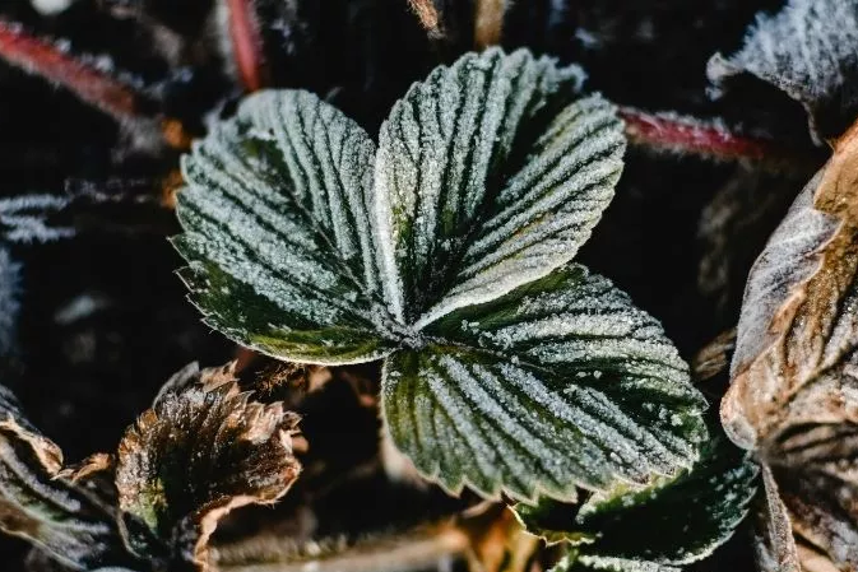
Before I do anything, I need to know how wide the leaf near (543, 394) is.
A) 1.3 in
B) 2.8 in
A) 1.3 in

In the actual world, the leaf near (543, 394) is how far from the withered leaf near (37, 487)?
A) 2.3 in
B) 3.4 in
B) 3.4 in

